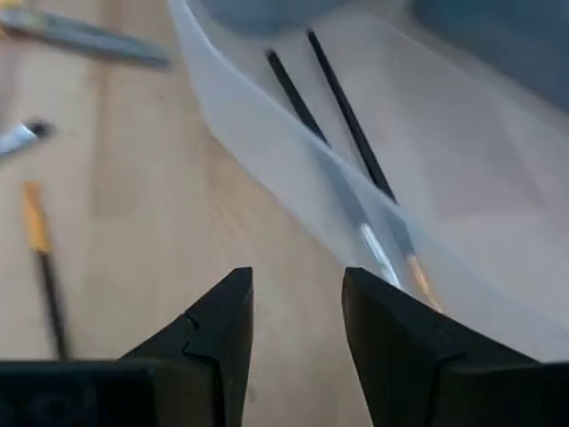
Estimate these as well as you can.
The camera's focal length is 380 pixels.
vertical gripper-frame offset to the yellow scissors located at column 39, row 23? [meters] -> 0.082 meters up.
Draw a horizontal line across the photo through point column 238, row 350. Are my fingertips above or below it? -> Above.
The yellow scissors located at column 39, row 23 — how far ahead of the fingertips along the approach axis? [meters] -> 0.139 meters.
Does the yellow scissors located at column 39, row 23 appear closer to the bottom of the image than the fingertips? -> No.
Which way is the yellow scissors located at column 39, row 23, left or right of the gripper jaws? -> Left.
